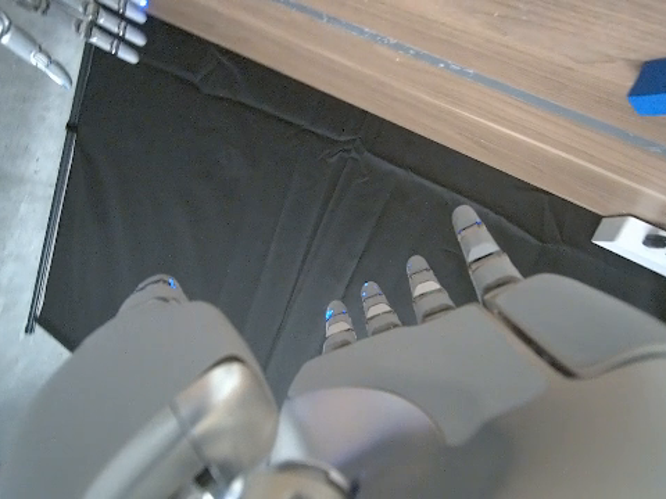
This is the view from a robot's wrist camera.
the surface at [418, 142] depth from viewpoint (mm):
620
camera depth of the surface at [303, 323] (mm):
698
the surface at [376, 108] rearward offset from the surface at [582, 31] (mm):
378
depth to the surface at [400, 89] (mm):
490
range to the surface at [526, 207] (mm):
548
the surface at [519, 246] z distance from camera (mm):
558
